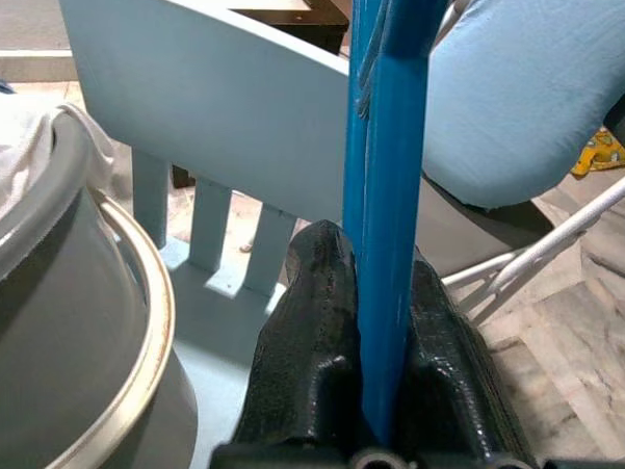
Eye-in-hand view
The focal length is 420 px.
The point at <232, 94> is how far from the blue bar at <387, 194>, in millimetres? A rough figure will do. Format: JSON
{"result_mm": 395}
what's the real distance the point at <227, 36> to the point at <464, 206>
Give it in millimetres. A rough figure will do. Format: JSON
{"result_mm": 447}
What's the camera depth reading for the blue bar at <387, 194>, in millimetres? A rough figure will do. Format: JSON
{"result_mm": 57}
